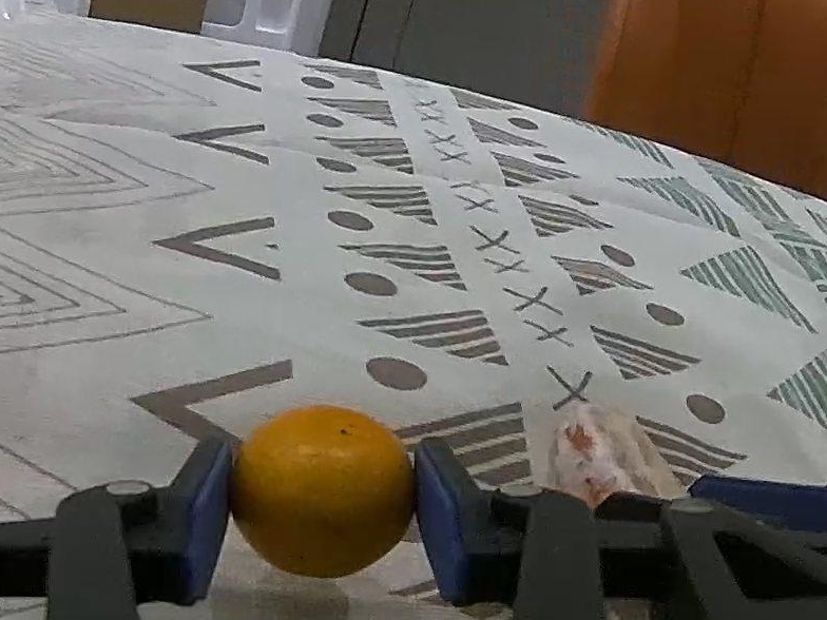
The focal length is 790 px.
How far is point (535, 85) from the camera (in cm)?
173.2
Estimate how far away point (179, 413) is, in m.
0.204
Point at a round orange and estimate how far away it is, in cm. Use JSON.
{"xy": [320, 489], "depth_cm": 13.2}
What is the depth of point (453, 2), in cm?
162.4
